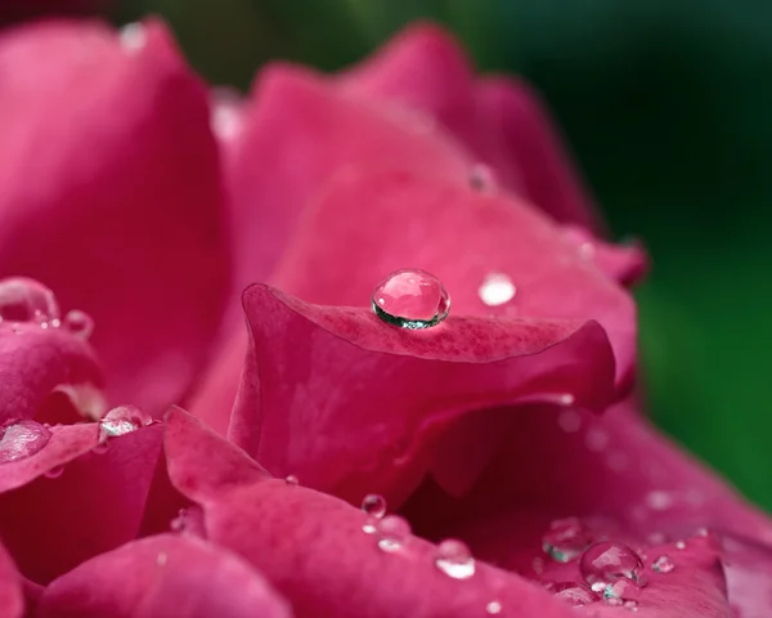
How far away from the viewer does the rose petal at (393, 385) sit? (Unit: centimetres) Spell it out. Nine centimetres.
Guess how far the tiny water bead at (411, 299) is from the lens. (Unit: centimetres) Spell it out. Eight centimetres.
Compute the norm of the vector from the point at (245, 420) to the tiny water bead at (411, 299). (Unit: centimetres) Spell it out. One centimetre.
